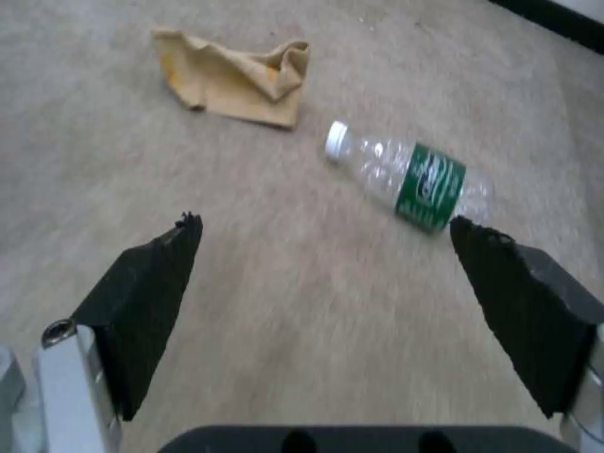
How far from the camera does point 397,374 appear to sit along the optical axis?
244 mm

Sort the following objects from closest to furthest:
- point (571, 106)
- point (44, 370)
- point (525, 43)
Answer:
point (44, 370), point (571, 106), point (525, 43)

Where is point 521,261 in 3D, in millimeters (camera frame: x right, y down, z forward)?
(64, 7, 89)

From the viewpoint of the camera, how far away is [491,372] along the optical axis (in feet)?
0.862

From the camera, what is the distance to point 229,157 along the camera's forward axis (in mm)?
331

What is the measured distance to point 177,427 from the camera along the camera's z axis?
195 mm

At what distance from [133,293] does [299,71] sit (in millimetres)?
335

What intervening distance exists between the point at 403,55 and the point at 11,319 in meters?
0.603

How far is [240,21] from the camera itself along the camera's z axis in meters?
0.499

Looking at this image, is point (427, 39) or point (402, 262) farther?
point (427, 39)

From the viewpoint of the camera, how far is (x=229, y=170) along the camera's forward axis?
0.321 metres

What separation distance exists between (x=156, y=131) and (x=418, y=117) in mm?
361

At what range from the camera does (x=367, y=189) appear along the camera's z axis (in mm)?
351

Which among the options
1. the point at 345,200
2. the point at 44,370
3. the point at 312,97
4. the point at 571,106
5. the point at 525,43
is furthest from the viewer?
the point at 525,43

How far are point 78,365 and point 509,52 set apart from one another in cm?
88.7

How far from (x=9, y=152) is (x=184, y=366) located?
22.8cm

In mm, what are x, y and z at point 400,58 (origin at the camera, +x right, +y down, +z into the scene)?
(179, -231, 556)

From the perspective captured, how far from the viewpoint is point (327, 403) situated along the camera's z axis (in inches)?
8.71

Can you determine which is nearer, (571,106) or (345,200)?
(345,200)

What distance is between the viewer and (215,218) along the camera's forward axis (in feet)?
0.937

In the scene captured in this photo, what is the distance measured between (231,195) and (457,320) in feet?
0.765

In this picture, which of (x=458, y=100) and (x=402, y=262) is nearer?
(x=402, y=262)

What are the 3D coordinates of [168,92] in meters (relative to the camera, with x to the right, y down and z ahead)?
(-0.161, -0.122, 0.367)
